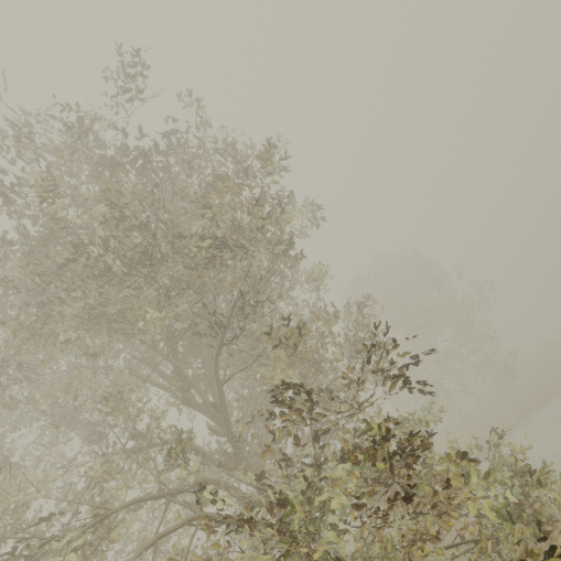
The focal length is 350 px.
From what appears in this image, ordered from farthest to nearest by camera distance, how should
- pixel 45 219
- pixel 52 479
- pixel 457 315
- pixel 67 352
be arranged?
pixel 457 315 > pixel 67 352 > pixel 52 479 > pixel 45 219

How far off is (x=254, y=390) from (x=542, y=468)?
721 centimetres

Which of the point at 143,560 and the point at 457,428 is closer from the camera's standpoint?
the point at 143,560

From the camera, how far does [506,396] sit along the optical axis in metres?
31.3

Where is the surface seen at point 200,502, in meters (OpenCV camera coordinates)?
(-0.78, 2.16, 3.45)

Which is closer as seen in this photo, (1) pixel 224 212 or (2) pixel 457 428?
(1) pixel 224 212

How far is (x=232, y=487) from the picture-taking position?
7163 mm

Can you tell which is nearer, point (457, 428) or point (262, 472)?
point (262, 472)

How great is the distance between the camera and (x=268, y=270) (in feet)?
24.8

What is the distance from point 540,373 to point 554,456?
51.8 ft

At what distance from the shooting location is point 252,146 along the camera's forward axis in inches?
334

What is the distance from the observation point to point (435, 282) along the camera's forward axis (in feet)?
100

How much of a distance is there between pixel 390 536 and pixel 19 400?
7.89 metres

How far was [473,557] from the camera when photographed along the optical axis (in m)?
6.39

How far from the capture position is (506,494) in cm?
549

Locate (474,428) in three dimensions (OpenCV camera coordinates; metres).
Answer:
(16.04, 12.18, 28.58)

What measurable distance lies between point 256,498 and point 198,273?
14.0 ft

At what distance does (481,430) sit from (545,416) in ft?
15.6

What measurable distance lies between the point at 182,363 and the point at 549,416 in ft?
77.1

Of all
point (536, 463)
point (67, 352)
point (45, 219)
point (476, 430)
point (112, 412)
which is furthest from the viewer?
point (476, 430)

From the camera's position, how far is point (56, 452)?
302 inches

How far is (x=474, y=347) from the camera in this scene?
26528 mm
